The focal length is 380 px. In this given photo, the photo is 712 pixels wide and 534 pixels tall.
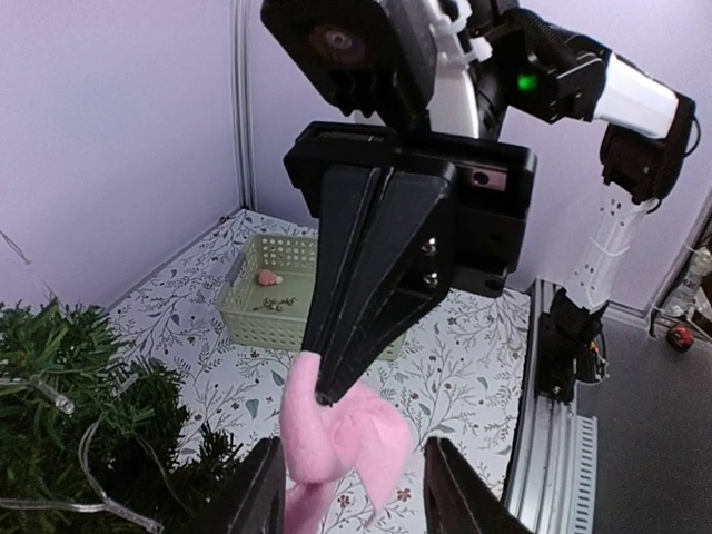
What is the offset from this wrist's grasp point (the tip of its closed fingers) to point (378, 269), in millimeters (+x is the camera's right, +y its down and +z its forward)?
(8, -49, 26)

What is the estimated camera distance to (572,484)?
39.9 centimetres

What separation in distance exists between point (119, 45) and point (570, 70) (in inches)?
25.35

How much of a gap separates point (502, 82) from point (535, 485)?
1.569 ft

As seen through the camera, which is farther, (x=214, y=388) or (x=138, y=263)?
(x=138, y=263)

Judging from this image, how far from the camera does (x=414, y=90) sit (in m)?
0.101

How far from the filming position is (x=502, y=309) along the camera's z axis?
0.684 m

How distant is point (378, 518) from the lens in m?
0.376

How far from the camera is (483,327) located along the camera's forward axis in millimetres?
645

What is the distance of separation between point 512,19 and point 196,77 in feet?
2.272

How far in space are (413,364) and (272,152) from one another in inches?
23.37

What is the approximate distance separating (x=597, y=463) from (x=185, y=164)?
92.0 cm

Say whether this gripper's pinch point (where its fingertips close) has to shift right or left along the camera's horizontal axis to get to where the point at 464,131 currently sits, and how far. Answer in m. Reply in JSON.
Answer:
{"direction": "right", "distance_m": 0.044}

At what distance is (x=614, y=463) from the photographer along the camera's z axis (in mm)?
416

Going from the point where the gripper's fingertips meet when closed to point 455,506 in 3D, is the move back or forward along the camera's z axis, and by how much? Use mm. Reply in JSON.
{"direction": "back", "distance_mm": 32}

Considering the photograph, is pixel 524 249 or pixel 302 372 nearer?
pixel 302 372

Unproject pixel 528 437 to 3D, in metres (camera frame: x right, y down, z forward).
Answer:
(0.252, 0.251, 0.464)

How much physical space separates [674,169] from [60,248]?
0.860 metres

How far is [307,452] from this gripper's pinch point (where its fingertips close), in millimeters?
21

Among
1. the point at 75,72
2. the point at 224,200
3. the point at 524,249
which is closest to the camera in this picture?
the point at 75,72

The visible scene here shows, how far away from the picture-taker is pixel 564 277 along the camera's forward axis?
741mm

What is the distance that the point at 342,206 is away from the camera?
0.428ft

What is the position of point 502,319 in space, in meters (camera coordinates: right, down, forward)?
(0.277, 0.107, 0.661)

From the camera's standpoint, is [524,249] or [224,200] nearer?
[524,249]

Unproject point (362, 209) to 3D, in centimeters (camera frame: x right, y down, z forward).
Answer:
(0.3, -1.8, 12.8)

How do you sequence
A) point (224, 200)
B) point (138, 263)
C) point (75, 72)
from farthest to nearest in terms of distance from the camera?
point (224, 200)
point (138, 263)
point (75, 72)

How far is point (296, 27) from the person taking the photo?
86 millimetres
